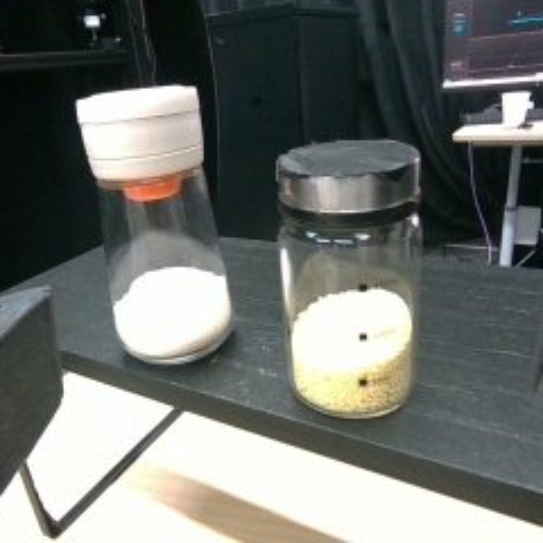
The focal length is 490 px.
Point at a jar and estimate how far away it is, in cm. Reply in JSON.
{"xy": [349, 231], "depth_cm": 17.6}
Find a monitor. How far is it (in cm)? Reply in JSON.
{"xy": [523, 44], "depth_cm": 161.0}
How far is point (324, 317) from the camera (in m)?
0.191
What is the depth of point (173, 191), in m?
0.230
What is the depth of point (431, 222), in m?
2.261
